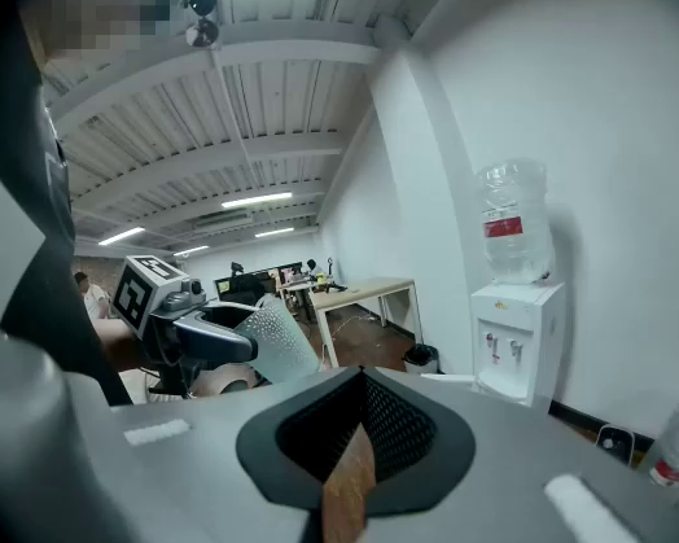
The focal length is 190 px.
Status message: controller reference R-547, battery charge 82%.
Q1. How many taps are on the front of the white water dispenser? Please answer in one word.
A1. Two

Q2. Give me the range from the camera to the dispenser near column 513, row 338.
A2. From where the picture was taken, the dispenser near column 513, row 338 is about 56.5 centimeters away.

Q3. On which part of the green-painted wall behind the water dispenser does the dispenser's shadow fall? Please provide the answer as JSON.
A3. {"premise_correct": false, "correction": "The wall behind the water dispenser is white, not green."}

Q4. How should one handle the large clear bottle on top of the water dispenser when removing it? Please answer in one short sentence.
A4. Grip it firmly with both hands and lift it straight up, keeping it steady to avoid spilling any water.

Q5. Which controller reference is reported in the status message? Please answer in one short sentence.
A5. The reported controller reference is R-547.

